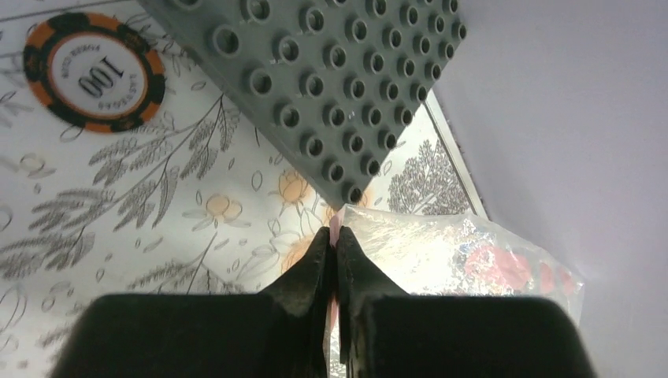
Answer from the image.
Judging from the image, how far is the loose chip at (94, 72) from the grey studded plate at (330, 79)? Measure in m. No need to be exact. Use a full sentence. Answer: The segment joining the loose chip at (94, 72) and the grey studded plate at (330, 79) has a length of 0.08 meters.
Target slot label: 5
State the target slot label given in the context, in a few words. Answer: Slot 5
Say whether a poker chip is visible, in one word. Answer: Yes
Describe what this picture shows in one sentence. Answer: A dark gripper holds a thin, translucent piece of plastic with reddish marks over a floral-patterned surface, near a grey studded plate and a round poker chip.
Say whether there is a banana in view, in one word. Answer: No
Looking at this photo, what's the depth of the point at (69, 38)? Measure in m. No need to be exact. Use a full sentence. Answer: Along the camera's viewing axis, the point at (69, 38) is 0.11 meters out.
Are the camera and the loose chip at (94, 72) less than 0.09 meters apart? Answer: No.
